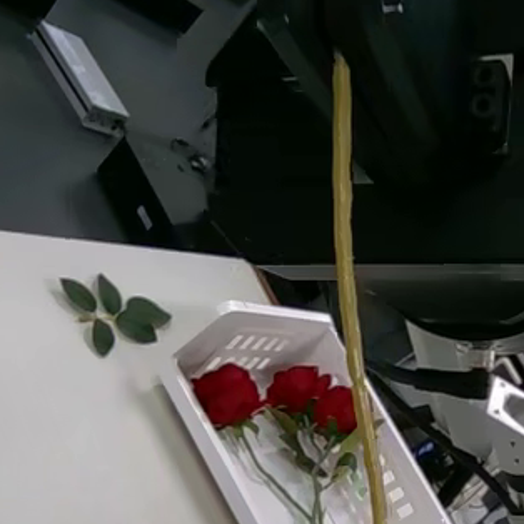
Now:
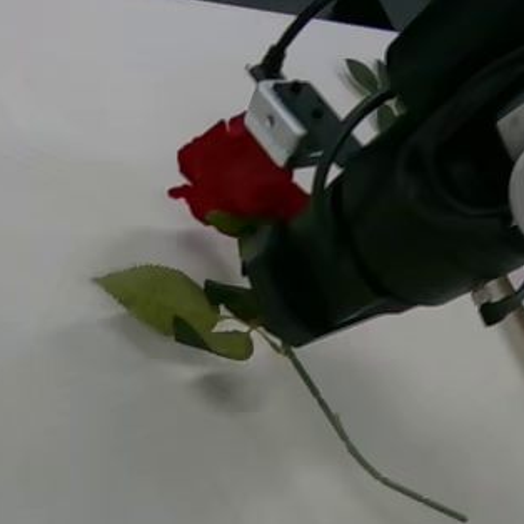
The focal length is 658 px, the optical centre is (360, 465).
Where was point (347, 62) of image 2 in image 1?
[63, 281]
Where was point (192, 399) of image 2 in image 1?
out of view
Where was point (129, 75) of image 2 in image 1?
out of view
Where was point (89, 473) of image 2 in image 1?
out of view
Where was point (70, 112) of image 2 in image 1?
out of view
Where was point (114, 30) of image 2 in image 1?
out of view
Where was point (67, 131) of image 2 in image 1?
out of view
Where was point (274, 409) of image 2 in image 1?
out of view
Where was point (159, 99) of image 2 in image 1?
out of view
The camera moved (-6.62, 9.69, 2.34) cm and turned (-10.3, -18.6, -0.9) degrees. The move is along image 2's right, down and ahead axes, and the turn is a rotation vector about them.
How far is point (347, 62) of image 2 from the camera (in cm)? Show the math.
In image 1: (63, 281)
Lens distortion: too large to triangulate
Depth: about 67.1 cm
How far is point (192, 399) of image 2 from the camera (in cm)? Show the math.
In image 1: out of view, so can't triangulate
Depth: about 42.6 cm
